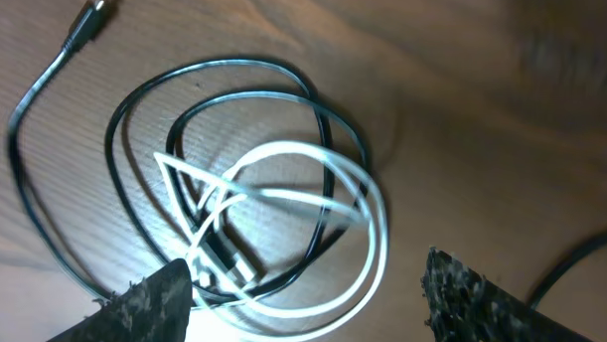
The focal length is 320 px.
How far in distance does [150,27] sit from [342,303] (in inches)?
7.38

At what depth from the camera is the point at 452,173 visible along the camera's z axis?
6.76 inches

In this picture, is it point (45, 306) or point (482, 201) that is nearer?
point (482, 201)

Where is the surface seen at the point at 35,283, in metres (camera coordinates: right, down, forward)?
(-0.170, 0.072, 0.200)

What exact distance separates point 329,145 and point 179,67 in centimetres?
9.2

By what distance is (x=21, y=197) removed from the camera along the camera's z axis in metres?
0.191

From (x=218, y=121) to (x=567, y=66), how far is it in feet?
0.593

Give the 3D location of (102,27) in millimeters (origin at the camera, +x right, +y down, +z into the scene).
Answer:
(-110, -79, 175)

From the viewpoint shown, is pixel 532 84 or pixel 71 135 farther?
pixel 71 135

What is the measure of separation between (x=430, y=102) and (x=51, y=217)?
230 mm

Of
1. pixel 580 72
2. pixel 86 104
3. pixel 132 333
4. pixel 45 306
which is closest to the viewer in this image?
pixel 132 333

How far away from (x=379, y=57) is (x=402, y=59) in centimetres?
1.2

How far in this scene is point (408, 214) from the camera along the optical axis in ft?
0.579

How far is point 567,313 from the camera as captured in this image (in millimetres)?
177

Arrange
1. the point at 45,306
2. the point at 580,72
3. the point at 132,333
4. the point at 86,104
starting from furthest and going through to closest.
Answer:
the point at 45,306
the point at 86,104
the point at 580,72
the point at 132,333

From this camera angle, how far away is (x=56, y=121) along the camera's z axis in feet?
0.604

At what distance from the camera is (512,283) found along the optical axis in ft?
0.581

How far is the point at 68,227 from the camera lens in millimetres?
193

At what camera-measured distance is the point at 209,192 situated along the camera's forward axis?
183 mm

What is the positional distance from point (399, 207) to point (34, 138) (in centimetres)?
21.5

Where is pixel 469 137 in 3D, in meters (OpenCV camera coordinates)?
(0.086, -0.017, 0.169)

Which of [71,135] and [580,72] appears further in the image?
[71,135]

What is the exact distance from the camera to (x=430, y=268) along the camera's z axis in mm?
94
